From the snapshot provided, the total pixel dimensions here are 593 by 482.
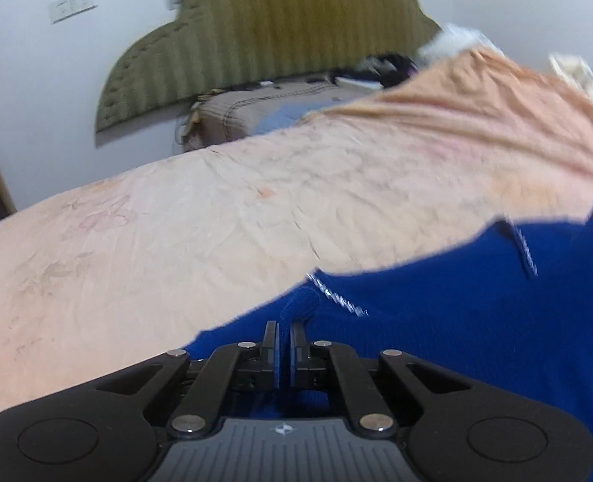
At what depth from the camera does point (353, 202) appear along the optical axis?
0.316m

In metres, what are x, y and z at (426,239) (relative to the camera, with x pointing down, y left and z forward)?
(-0.002, -0.112, 0.261)

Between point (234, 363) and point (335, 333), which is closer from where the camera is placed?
point (234, 363)

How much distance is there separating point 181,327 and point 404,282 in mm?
159

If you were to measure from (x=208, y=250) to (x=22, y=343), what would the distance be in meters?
0.193

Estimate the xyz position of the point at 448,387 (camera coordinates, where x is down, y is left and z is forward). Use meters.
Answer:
(0.038, -0.040, 0.071)

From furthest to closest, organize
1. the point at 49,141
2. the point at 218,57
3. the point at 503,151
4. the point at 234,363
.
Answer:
the point at 218,57
the point at 49,141
the point at 503,151
the point at 234,363

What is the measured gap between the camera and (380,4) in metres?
1.314

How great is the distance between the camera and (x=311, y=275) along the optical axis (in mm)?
230

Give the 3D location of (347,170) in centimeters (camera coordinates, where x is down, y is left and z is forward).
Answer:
(-8.6, -6.1, 37.9)

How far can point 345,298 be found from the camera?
212 mm

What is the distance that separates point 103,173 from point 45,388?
1145mm

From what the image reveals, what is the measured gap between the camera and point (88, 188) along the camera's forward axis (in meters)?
0.434

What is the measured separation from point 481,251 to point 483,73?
559 mm

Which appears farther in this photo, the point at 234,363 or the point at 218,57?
the point at 218,57

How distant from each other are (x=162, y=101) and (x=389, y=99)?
0.880 m

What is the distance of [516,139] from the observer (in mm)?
396

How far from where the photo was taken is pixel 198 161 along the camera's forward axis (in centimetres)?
45.0

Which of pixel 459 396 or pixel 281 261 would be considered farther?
pixel 281 261

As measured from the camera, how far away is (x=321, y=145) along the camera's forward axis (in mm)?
457

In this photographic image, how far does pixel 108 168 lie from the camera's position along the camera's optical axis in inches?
42.46

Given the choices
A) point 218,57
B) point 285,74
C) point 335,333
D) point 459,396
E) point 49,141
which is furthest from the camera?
point 285,74

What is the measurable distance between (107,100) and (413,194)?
43.90 inches
